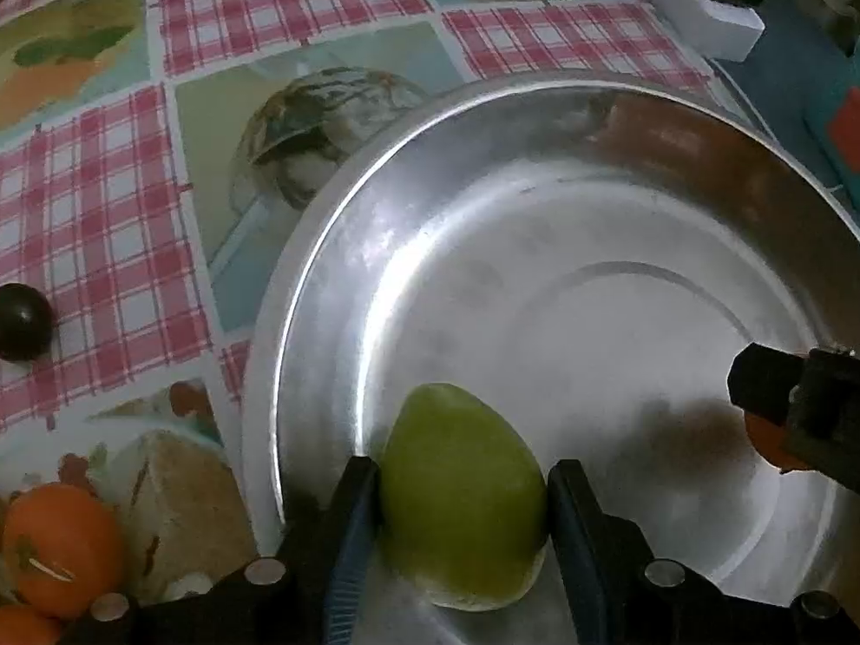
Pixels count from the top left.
The breadth of the green apple is about 3.6 cm.
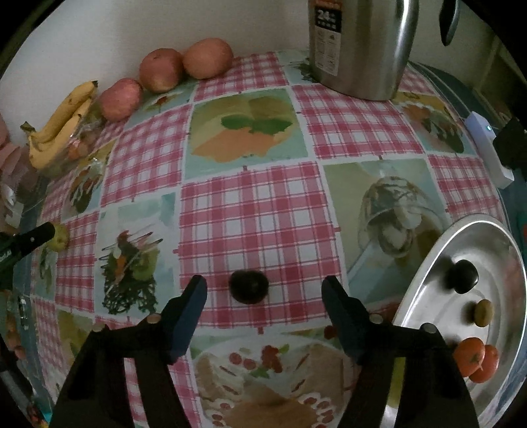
The breadth of the small dark fruit at [247, 285] is about 2.5 cm.
